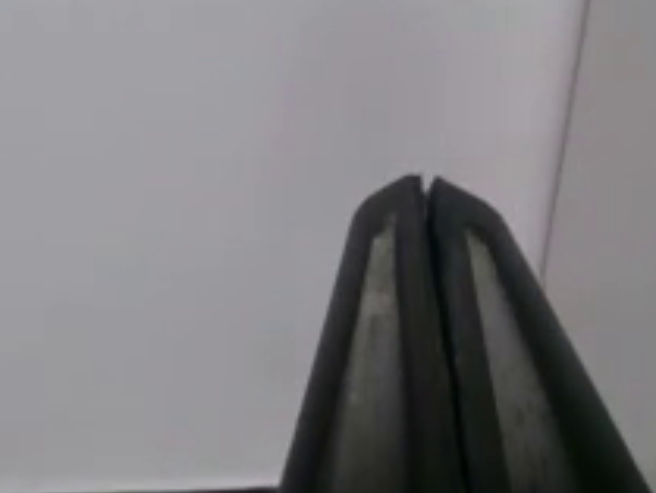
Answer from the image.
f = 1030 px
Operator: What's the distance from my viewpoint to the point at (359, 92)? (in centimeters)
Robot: around 71.8 cm
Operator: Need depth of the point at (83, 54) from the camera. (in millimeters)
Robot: around 691 mm
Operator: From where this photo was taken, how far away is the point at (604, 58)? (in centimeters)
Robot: around 64.0 cm
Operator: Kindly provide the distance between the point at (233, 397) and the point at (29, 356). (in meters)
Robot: around 0.182 m
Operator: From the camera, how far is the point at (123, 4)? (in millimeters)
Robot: around 667 mm
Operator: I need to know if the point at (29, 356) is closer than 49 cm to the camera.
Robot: no
